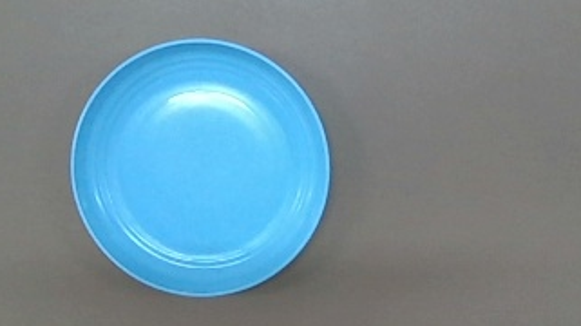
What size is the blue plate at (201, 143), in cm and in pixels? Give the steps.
True span ≈ 19.6 cm
Opposite edges: (71, 168), (328, 168)
Span in the image = 328 - 71 = 257 px
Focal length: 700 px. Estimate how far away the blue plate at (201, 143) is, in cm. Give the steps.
Distance from the camera = focal length · true span / span in the image = 700 · 19.6 / 257 = 53.4 cm
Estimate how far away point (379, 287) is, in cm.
57.3
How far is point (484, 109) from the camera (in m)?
0.55
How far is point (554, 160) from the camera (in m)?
0.56
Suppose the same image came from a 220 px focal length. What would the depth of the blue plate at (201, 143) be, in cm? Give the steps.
Distance from the camera = focal length · true span / span in the image = 220 · 19.6 / 257 = 16.8 cm
